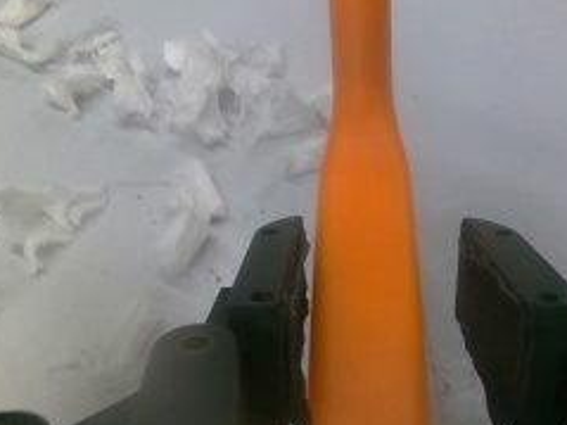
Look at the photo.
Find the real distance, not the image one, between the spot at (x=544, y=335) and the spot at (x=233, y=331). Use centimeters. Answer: 4.3 centimeters
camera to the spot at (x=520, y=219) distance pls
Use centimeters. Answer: 17.9 centimeters
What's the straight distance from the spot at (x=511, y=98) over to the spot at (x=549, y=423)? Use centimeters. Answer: 17.0 centimeters
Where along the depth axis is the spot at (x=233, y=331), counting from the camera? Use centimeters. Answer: 7.3 centimeters
